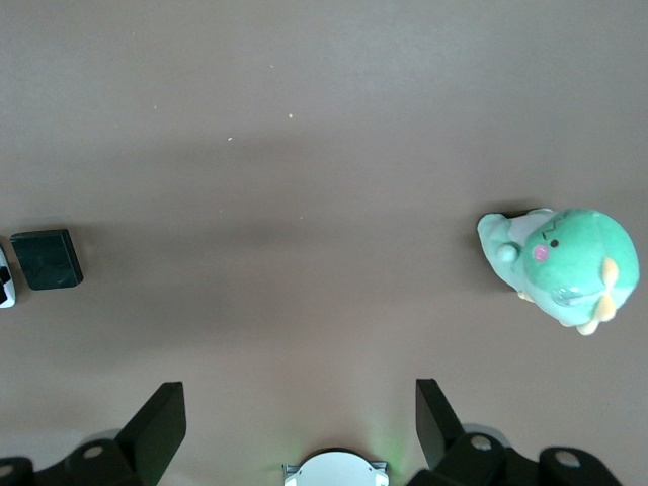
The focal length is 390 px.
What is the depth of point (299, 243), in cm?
55.2
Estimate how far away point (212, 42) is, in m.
0.461
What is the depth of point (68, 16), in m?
0.451
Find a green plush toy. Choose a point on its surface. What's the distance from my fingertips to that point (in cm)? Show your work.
Where the fingertips would meet: pixel (300, 387), depth ≈ 16.4 cm
Green plush toy: pixel (570, 260), depth ≈ 38.2 cm
Ahead = object depth − fingertip depth = 38.2 − 16.4 = 21.8 cm
Right of the fingertips ≈ 25.1 cm
Down from the fingertips ≈ -4.4 cm
Total distance = √(ahead² + right² + down²) = √(21.8² + 25.1² + (-4.4)²) = 33.5 cm
